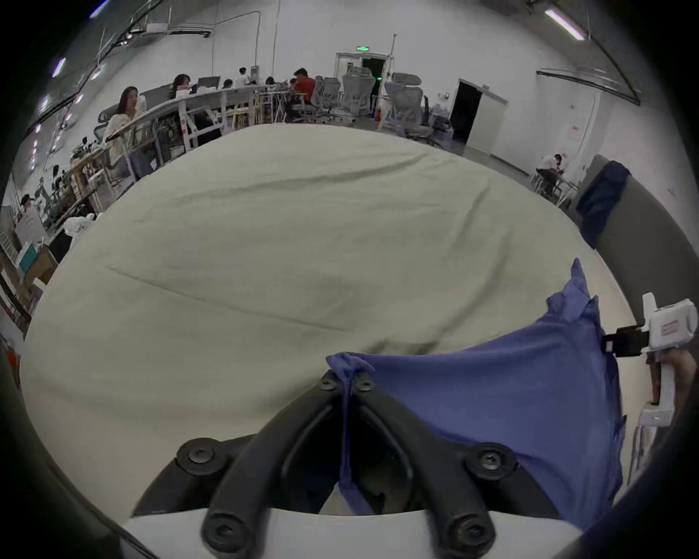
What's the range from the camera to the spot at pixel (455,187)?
0.448 m

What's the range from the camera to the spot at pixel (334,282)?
0.208 m

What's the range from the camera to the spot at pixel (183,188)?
0.322 m

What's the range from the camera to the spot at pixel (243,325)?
0.165 m

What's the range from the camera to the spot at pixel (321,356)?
0.158 m

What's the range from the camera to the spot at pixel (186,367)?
0.129 m

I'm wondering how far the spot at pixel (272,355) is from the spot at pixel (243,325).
0.039 m

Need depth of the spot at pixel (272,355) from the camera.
0.152 m

